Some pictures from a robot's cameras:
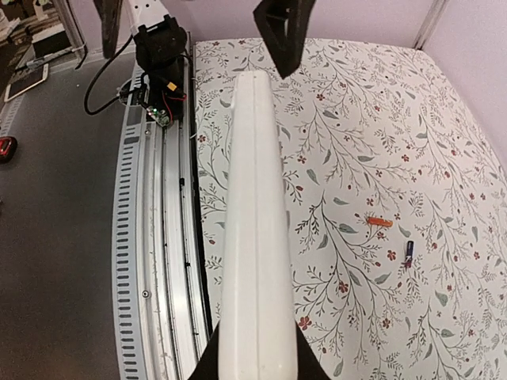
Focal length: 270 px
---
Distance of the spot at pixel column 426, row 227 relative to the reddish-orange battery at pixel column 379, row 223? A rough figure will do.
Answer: distance from the reddish-orange battery at pixel column 379, row 223 to the spot at pixel column 426, row 227 is roughly 0.10 m
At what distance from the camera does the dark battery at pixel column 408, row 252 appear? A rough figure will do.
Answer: The estimated depth of the dark battery at pixel column 408, row 252 from the camera is 0.37 m.
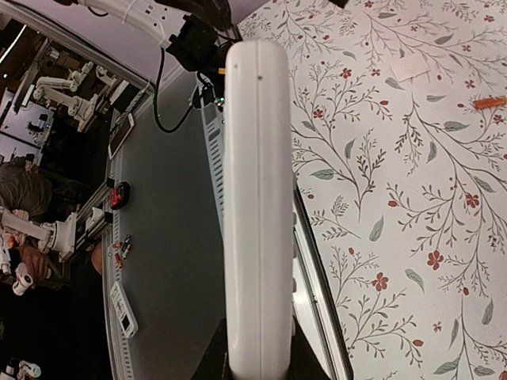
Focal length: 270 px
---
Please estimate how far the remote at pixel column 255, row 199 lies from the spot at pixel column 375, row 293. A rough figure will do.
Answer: The actual distance between the remote at pixel column 255, row 199 and the spot at pixel column 375, row 293 is close to 0.26 m.
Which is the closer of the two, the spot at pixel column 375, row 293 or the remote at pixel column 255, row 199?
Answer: Of the spot at pixel column 375, row 293 and the remote at pixel column 255, row 199, nearest the camera position is the remote at pixel column 255, row 199.
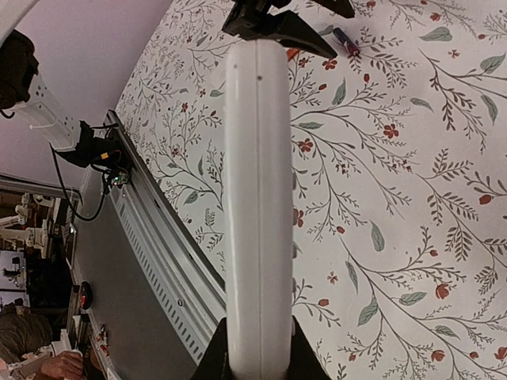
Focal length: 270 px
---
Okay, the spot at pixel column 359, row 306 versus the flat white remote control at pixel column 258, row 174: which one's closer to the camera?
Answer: Of the spot at pixel column 359, row 306 and the flat white remote control at pixel column 258, row 174, the one in front from the camera's view is the flat white remote control at pixel column 258, row 174.
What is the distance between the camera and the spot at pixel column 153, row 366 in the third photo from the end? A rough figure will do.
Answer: The depth of the spot at pixel column 153, row 366 in the third photo from the end is 0.28 m.
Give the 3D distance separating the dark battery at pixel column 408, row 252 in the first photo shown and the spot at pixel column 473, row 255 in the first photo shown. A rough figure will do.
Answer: The straight-line distance between the dark battery at pixel column 408, row 252 in the first photo shown and the spot at pixel column 473, row 255 in the first photo shown is 0.16 m.
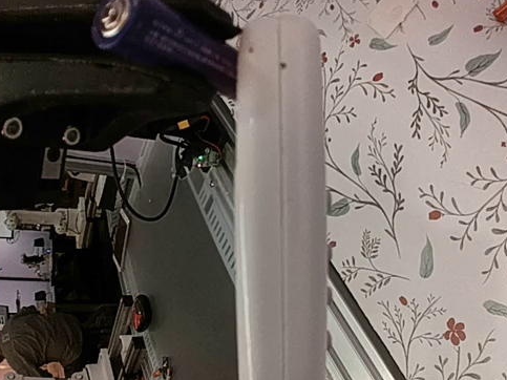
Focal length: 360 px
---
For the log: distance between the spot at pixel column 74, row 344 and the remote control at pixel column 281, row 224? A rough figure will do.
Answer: Going straight from the spot at pixel column 74, row 344 to the remote control at pixel column 281, row 224 covers 2.94 m.
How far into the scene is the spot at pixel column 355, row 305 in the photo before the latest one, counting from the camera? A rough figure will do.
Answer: The camera is separated from the spot at pixel column 355, row 305 in the photo before the latest one by 0.21 m.
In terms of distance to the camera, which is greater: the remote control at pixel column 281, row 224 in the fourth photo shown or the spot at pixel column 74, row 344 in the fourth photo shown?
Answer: Comparing the spot at pixel column 74, row 344 in the fourth photo shown and the remote control at pixel column 281, row 224 in the fourth photo shown, the more distant object is the spot at pixel column 74, row 344 in the fourth photo shown.
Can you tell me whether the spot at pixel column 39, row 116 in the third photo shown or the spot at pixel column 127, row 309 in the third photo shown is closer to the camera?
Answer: Comparing the spot at pixel column 39, row 116 in the third photo shown and the spot at pixel column 127, row 309 in the third photo shown, the smaller distance from the camera belongs to the spot at pixel column 39, row 116 in the third photo shown.
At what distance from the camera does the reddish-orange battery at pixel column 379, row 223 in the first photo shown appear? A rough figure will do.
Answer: The camera sees the reddish-orange battery at pixel column 379, row 223 in the first photo shown at a depth of 0.39 m.
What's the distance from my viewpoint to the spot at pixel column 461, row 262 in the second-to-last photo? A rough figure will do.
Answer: The distance from the camera to the spot at pixel column 461, row 262 in the second-to-last photo is 0.16 m.
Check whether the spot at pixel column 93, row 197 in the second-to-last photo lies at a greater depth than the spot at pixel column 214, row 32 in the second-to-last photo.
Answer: yes
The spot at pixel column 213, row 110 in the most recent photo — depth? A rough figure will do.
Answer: The camera sees the spot at pixel column 213, row 110 in the most recent photo at a depth of 0.52 m.
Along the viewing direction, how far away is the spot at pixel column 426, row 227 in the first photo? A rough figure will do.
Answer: In camera coordinates, the spot at pixel column 426, row 227 in the first photo has a depth of 0.39 m.
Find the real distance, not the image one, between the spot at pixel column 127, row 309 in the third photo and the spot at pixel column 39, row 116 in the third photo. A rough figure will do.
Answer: Measured in 3D, the distance from the spot at pixel column 127, row 309 in the third photo to the spot at pixel column 39, row 116 in the third photo is 0.39 m.
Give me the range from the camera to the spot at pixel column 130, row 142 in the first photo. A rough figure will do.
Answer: The distance from the camera to the spot at pixel column 130, row 142 in the first photo comes out to 0.44 m.
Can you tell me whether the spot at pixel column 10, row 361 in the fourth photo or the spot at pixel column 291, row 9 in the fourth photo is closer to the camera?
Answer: In the comparison between the spot at pixel column 10, row 361 in the fourth photo and the spot at pixel column 291, row 9 in the fourth photo, the closer to the camera is the spot at pixel column 291, row 9 in the fourth photo.
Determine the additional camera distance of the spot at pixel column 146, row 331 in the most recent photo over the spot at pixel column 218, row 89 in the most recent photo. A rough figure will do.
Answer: Relative to the spot at pixel column 218, row 89 in the most recent photo, the spot at pixel column 146, row 331 in the most recent photo is further back by 0.62 m.
